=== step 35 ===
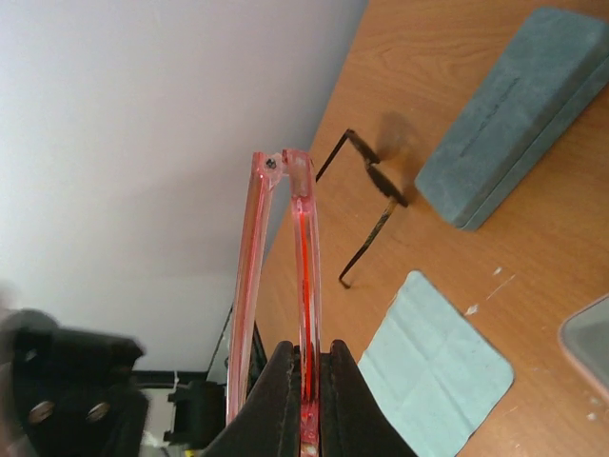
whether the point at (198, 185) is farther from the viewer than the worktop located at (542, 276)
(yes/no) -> yes
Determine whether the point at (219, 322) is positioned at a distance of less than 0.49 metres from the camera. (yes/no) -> no
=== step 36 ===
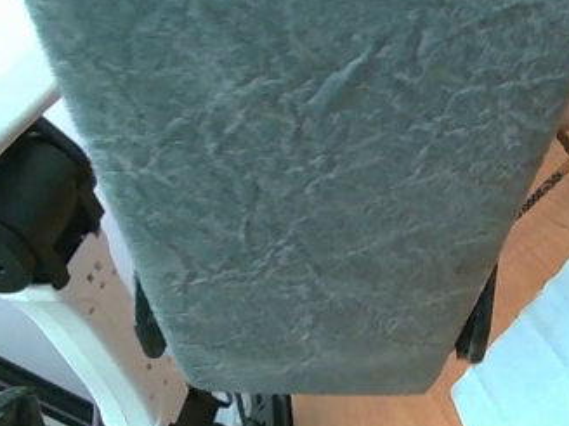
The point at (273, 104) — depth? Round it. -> about 0.08 metres
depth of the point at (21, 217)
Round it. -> about 0.41 metres
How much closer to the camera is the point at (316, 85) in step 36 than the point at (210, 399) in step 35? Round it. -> 0.44 metres
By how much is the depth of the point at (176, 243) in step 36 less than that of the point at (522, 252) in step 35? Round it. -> 0.16 metres
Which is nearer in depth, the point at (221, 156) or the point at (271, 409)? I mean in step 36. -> the point at (221, 156)
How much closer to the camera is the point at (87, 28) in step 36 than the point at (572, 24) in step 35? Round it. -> 0.16 metres
